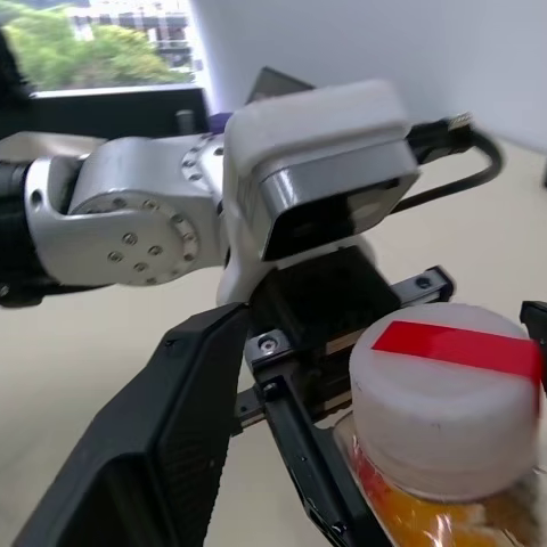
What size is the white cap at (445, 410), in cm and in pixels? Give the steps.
True span ≈ 4.6 cm
Edge pixels: (445, 303), (445, 500)
Apparent span = 500 − 303 = 197 px
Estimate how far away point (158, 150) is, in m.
0.208
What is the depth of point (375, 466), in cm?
10.4
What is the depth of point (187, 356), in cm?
7.2
